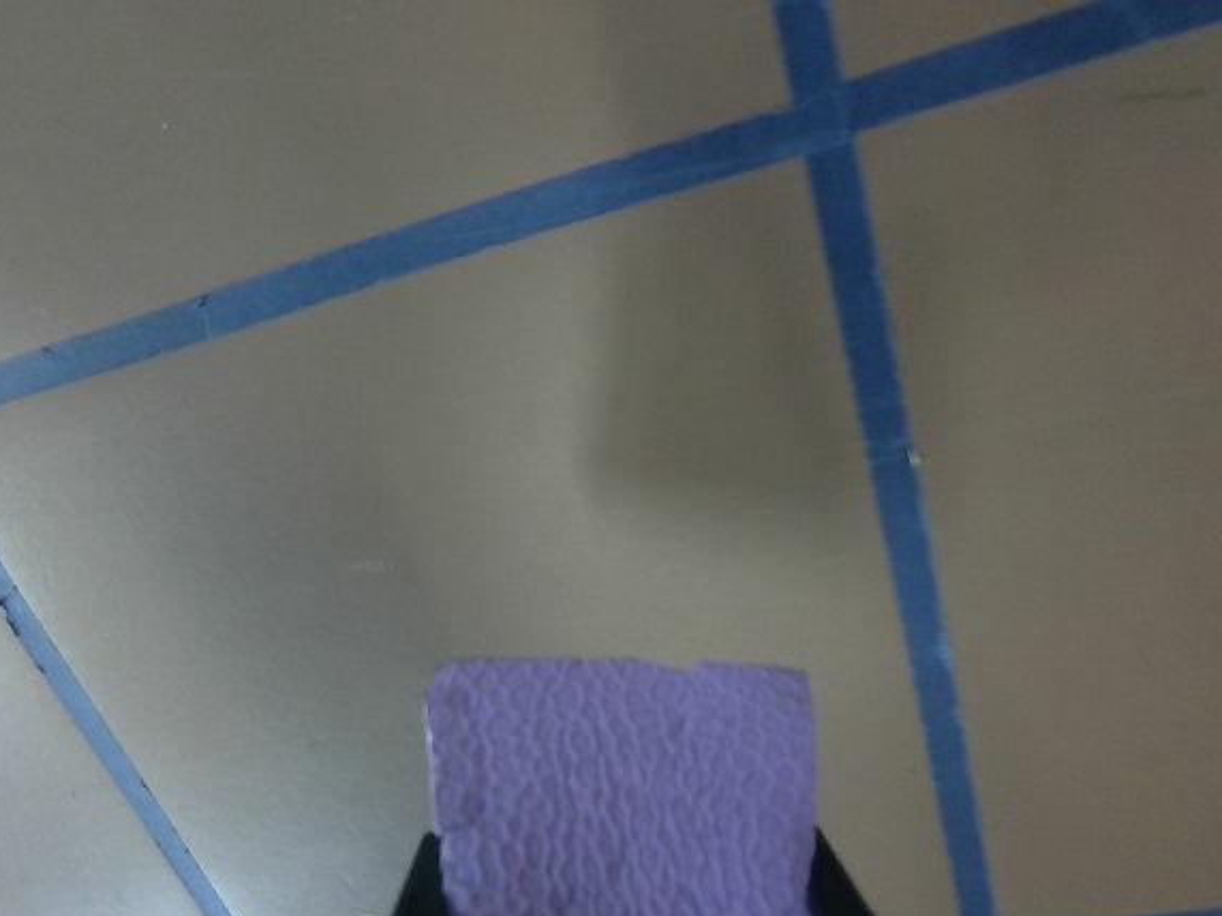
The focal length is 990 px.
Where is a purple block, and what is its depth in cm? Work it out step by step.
Location: (625, 801)
Opposite edges: (444, 843), (812, 843)
Apparent size = 812 - 444 = 368 px
Physical size: about 5.5 cm
Depth = focal length * physical size / apparent size = 990 * 5.5 / 368 = 14.8 cm
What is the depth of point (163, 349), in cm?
23.1
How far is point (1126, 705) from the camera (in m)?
0.24
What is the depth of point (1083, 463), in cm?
21.4
